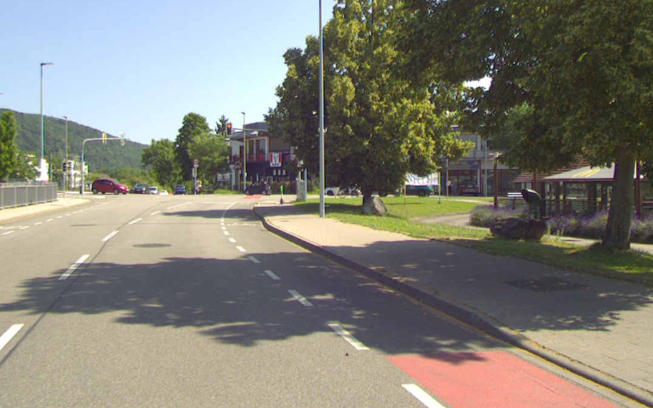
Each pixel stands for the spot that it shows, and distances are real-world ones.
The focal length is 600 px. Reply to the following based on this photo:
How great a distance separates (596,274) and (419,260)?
2.69 meters

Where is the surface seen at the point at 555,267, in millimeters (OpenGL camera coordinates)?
(3445, -913, -9422)

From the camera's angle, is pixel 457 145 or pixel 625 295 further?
pixel 457 145

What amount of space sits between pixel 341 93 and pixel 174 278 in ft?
56.2

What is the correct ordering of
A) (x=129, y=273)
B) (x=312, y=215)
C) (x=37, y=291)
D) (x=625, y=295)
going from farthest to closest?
(x=312, y=215)
(x=129, y=273)
(x=37, y=291)
(x=625, y=295)

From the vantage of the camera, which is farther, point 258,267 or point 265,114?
point 265,114

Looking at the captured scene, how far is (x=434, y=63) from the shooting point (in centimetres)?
1177

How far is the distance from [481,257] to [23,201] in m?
30.6

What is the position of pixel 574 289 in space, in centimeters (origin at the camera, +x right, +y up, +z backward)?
(300, -100, -764)

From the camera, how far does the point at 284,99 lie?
27515 millimetres

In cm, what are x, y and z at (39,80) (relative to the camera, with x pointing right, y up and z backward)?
(-1931, 801, -3923)

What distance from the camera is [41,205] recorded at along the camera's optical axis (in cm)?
3366

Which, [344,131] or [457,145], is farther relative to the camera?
[457,145]

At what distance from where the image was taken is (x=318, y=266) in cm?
1068

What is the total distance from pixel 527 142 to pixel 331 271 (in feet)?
16.4

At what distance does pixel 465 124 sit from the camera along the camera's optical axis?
44.9 feet

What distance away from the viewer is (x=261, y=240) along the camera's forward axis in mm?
15244

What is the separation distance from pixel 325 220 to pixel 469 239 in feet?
24.7

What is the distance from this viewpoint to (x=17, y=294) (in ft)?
25.0

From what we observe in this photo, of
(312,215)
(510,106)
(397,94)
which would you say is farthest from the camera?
(397,94)

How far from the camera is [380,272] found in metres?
9.59

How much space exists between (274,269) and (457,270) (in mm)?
3027

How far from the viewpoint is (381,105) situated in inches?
1001
